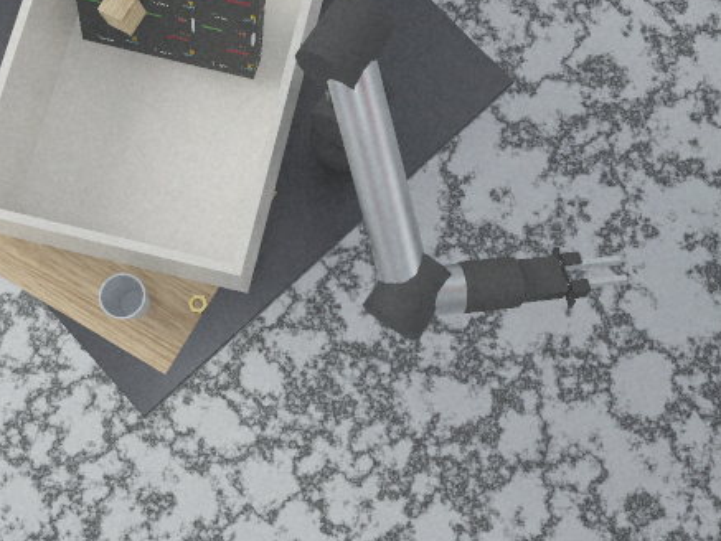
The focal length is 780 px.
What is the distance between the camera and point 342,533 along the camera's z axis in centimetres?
194.9

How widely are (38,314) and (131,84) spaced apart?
0.947m

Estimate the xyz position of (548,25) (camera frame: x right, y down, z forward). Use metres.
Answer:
(0.523, -0.688, 2.222)

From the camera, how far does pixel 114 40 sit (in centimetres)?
122.8

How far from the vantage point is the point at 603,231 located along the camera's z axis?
2.135 meters

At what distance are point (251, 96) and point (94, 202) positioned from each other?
0.303 m

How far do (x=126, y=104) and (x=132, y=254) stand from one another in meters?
0.300

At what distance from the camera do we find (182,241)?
1.217 meters

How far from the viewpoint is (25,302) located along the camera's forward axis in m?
1.974

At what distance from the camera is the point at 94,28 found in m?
1.215

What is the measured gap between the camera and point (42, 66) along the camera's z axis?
117.4 cm

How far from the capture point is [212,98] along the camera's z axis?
4.134ft

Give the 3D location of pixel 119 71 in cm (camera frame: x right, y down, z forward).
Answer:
(-39.5, -32.5, 125.4)
